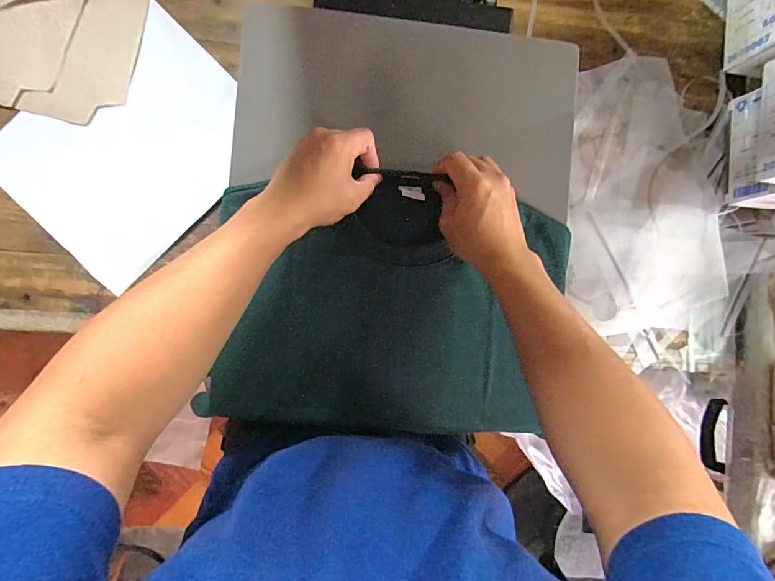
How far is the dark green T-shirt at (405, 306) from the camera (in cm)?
46.4
